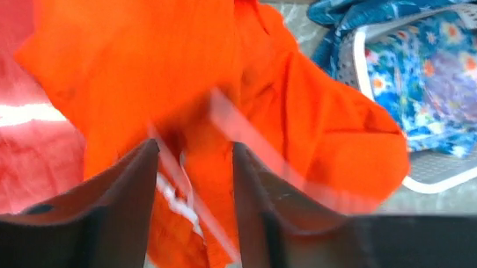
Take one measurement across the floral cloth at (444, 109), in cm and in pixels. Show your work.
True size ≈ 19.3 cm
Opposite edges: (407, 26), (465, 155)
Apparent size = √((465 - 407)² + (155 - 26)²) = 141 px
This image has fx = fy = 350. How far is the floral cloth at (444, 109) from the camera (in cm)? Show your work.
Distance from the camera = focal length · true size / apparent size = 350 · 19.3 / 141 = 47.9 cm
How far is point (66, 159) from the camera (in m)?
0.366
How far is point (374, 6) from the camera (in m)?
0.367
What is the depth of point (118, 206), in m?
0.084
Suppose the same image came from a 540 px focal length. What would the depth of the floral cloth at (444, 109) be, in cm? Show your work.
Distance from the camera = focal length · true size / apparent size = 540 · 19.3 / 141 = 73.9 cm
